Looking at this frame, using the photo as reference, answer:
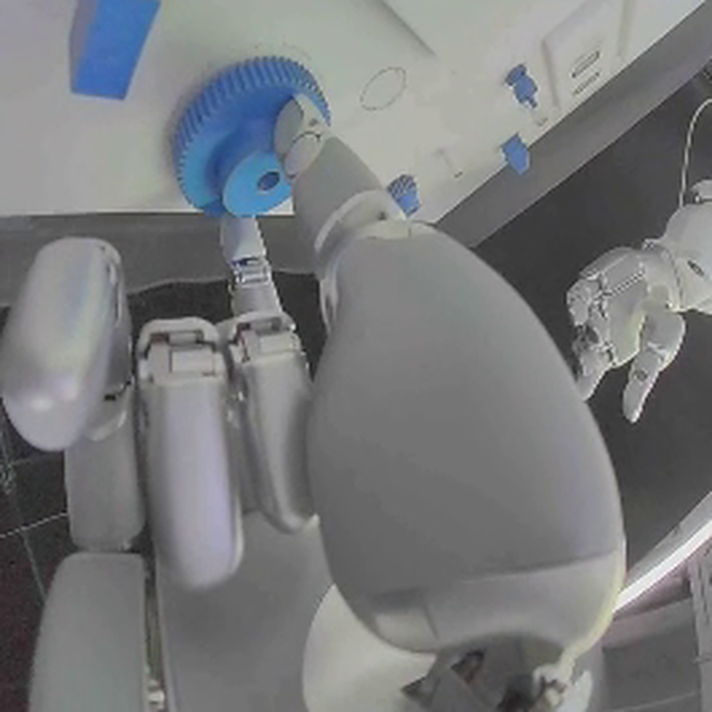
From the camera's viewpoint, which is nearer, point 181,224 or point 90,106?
point 90,106

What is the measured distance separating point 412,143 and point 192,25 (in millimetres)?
152

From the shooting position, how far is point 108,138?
0.091 meters

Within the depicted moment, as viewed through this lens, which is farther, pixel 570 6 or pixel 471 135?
pixel 471 135

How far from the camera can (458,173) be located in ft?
0.953

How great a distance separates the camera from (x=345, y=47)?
4.28 inches

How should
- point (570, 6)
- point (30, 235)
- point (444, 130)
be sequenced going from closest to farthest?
point (30, 235)
point (570, 6)
point (444, 130)

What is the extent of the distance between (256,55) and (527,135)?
286 mm

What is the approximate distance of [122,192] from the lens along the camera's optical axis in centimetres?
11.5

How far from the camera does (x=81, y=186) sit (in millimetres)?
101

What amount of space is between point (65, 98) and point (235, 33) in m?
0.052

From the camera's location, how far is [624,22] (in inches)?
6.42

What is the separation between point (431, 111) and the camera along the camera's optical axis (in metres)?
0.176

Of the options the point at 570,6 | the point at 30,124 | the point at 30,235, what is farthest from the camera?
the point at 570,6

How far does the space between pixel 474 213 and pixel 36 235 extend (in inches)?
18.88

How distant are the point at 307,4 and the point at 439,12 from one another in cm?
4.5

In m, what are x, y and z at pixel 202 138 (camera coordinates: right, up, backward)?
(-0.049, 0.054, -0.100)

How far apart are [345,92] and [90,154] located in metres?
0.100

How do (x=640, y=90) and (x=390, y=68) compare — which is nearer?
(x=390, y=68)

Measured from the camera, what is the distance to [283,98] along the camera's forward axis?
103 mm

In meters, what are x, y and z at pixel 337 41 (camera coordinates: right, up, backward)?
(-0.006, 0.086, -0.104)

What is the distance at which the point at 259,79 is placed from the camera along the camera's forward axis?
0.094 m

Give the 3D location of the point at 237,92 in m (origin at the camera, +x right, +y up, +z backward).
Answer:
(-0.036, 0.062, -0.092)
